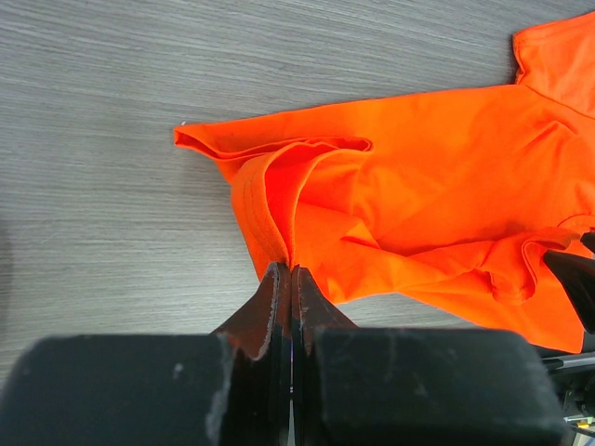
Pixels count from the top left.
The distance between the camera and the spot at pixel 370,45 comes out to 33.4 centimeters.
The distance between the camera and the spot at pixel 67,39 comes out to 25.7 centimeters.
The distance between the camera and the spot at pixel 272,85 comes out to 31.0 centimeters.
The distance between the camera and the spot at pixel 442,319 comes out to 41.4 centimeters.
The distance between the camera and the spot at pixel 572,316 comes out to 44.0 centimeters.
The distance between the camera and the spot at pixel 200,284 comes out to 31.6 centimeters.
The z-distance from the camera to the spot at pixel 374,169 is 34.6 centimeters.
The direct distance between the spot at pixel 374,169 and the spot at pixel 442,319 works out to 19.6 centimeters.
